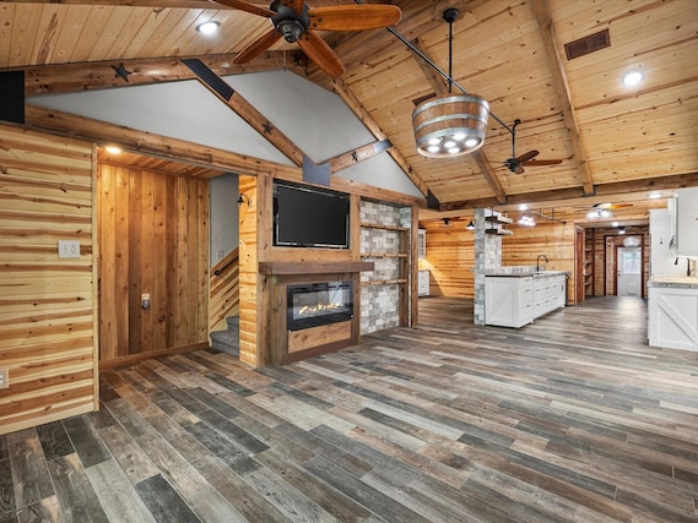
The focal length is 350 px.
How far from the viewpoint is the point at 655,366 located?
391cm

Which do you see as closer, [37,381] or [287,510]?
[287,510]

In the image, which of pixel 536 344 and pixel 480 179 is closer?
pixel 536 344

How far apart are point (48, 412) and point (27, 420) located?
0.12m

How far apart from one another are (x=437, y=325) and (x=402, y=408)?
3946 mm

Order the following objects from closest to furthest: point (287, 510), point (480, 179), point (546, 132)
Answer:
1. point (287, 510)
2. point (546, 132)
3. point (480, 179)

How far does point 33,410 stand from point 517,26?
5573mm

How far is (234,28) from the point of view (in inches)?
128

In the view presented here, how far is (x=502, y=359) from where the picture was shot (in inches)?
168

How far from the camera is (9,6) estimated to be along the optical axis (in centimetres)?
209

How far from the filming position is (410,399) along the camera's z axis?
3073 mm

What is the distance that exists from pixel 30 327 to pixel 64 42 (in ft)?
6.88

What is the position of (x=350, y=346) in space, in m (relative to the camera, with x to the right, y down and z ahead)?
(0.03, 1.21, 5.07)

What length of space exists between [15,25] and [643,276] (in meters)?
15.5

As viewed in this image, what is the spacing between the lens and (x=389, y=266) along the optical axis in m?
6.32

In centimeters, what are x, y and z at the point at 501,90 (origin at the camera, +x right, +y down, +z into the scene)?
(193, -217, 443)

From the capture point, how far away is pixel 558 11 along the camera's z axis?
342 centimetres

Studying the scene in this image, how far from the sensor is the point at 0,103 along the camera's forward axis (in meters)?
2.60

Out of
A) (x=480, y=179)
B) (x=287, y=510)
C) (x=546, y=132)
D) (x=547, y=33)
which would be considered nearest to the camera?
(x=287, y=510)

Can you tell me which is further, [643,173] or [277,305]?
[643,173]

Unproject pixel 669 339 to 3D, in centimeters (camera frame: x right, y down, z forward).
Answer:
(440, 108, 472)

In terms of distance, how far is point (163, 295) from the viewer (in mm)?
4933

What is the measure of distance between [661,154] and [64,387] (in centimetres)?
718
